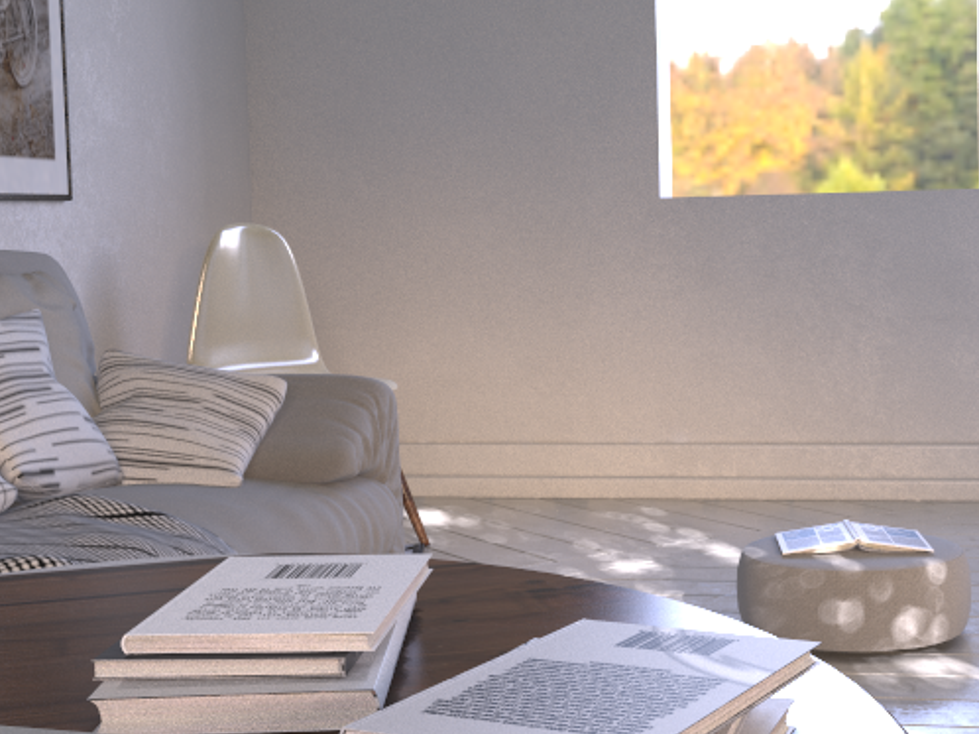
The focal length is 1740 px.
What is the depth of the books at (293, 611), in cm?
102.7
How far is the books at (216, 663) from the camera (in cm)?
103.1
